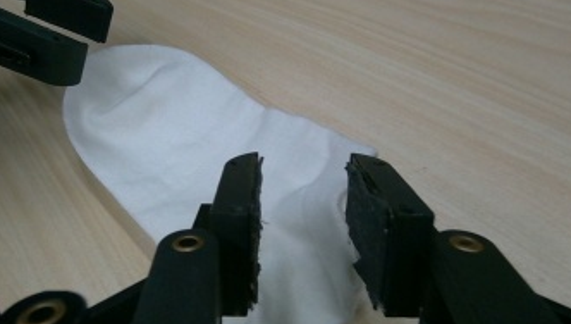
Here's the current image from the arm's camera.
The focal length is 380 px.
Query: the point at (566, 119) or the point at (367, 6) nearer to camera
Result: point at (566, 119)
Query: So how far away from us is the sock at (165, 135) in this picture (m)?
Result: 0.184
Query: distance camera the point at (547, 197)
(Unit: m)
Result: 0.141
Query: Compute the depth of the point at (334, 80) in camera coordinates. (Unit: m)
Result: 0.189
